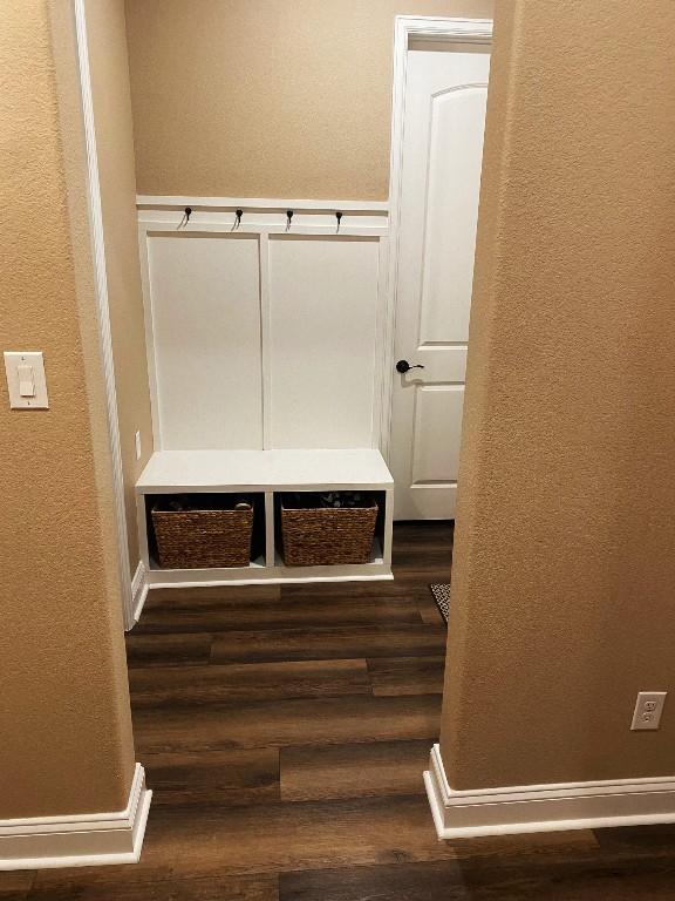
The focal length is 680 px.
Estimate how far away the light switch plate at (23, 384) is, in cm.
139.0
